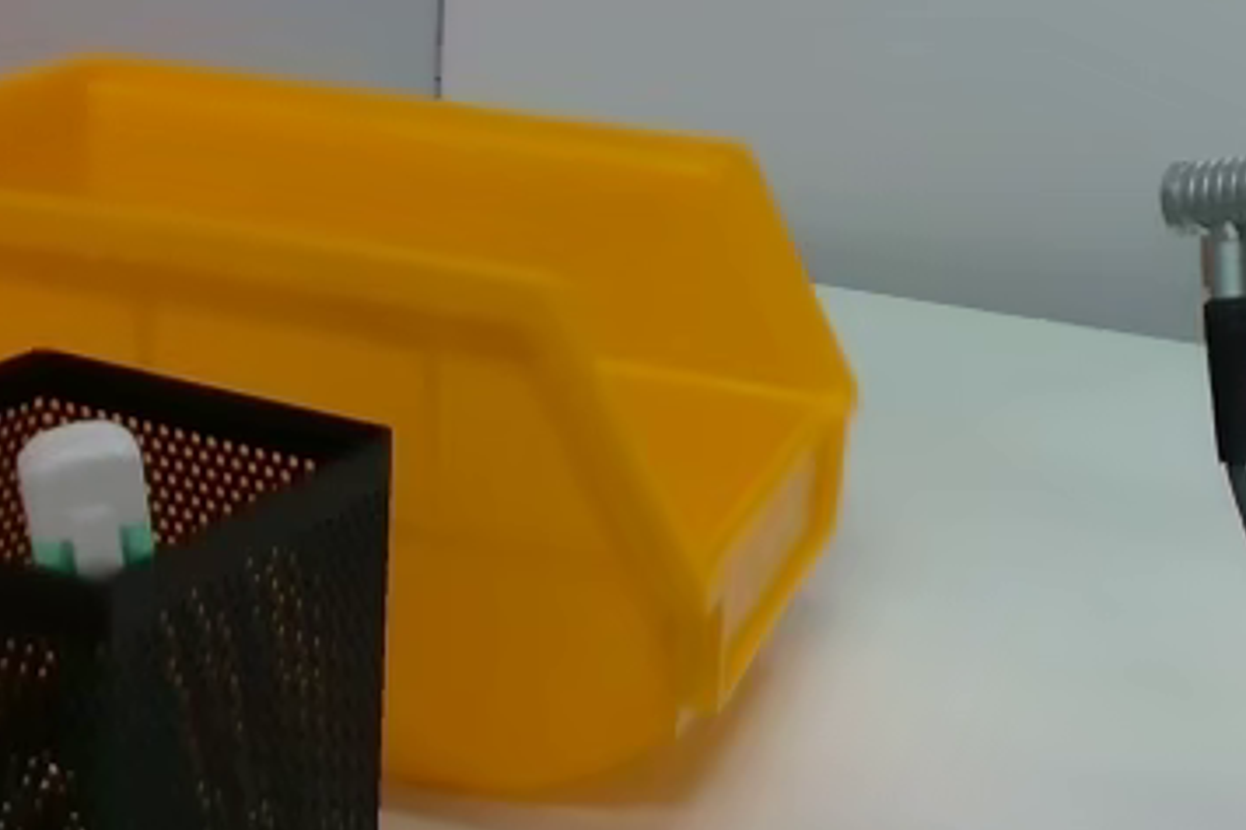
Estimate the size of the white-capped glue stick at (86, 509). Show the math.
True span ≈ 2.1 cm
Edges: (71, 425), (99, 577)
Span in the image = √((99 - 71)² + (577 - 425)²) = 155 px
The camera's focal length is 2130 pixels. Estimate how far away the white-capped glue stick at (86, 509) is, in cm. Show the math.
Depth = focal length · true span / span in the image = 2130 · 2.1 / 155 = 28.9 cm
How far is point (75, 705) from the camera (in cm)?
29.0
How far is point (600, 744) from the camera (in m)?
0.435
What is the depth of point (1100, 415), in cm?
72.7
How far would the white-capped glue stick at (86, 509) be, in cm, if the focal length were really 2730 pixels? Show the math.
Depth = focal length · true span / span in the image = 2730 · 2.1 / 155 = 37.0 cm
